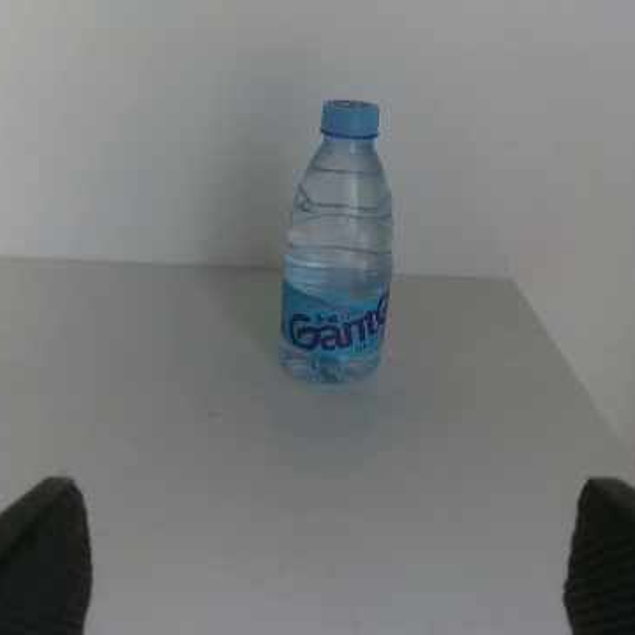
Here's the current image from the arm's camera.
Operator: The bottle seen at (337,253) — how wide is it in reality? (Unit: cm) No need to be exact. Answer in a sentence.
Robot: The true width of the bottle seen at (337,253) is 6 cm.
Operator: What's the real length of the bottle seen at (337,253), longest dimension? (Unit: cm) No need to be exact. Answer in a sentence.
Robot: The object referred to as the bottle seen at (337,253) is roughly 17 cm long.
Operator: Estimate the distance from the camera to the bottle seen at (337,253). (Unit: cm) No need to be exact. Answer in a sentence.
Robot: Judging by eye, the bottle seen at (337,253) is 47 cm from the camera.
